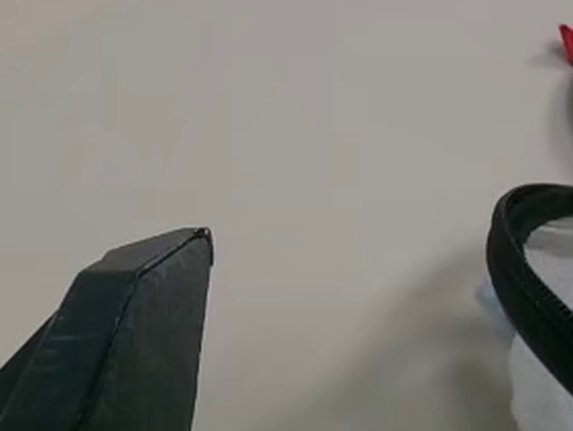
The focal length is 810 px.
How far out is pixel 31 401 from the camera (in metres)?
0.067

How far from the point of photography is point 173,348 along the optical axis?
8.9 centimetres

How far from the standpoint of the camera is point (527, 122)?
314mm

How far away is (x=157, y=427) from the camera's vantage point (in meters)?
0.081

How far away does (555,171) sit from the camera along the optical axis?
0.960 feet
